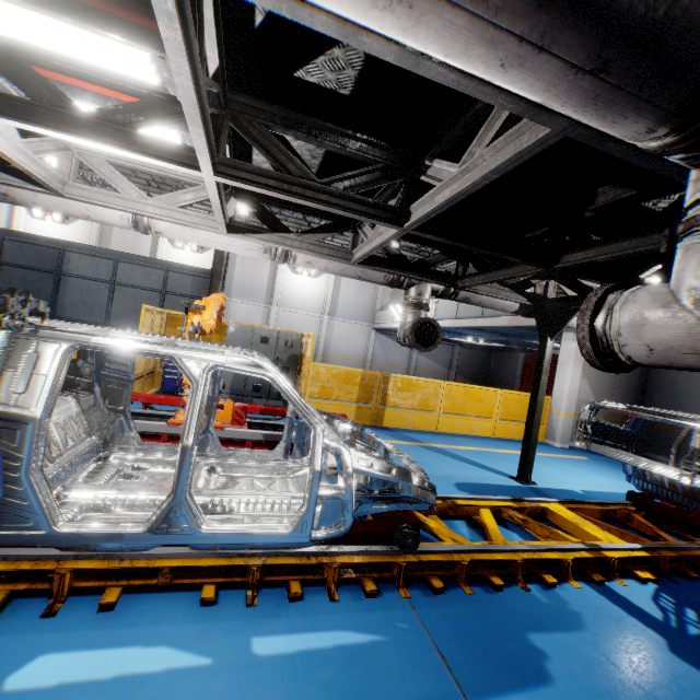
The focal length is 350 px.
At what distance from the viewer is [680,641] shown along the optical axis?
303 centimetres

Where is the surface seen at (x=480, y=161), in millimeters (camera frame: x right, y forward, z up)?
(951, 2547, 1373)

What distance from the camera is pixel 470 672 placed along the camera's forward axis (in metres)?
2.39

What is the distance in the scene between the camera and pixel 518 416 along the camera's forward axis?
1106cm

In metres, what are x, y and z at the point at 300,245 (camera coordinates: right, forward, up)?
(-0.77, 5.43, 1.62)

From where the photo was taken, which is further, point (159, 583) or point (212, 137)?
point (212, 137)

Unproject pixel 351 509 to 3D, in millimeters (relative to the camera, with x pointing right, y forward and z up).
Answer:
(13, 2807, -1276)

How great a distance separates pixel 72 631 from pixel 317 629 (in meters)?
1.57

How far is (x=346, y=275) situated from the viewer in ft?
19.5

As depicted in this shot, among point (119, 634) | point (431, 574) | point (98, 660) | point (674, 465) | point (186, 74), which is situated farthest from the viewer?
point (674, 465)

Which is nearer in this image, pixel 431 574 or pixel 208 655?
pixel 208 655

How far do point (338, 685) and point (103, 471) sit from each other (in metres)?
2.90

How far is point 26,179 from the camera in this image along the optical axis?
4445mm

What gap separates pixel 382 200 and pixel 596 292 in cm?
303

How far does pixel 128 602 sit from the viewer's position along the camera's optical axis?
251 centimetres

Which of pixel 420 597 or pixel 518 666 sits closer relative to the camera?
pixel 518 666

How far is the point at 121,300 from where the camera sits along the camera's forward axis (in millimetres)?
15359

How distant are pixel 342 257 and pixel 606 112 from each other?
14.2ft

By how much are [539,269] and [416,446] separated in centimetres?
502

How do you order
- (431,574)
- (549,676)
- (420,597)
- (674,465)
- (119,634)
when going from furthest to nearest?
1. (674,465)
2. (431,574)
3. (420,597)
4. (549,676)
5. (119,634)

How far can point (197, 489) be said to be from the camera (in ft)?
11.0

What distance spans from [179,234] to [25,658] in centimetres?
472

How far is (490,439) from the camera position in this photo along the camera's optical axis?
1044cm
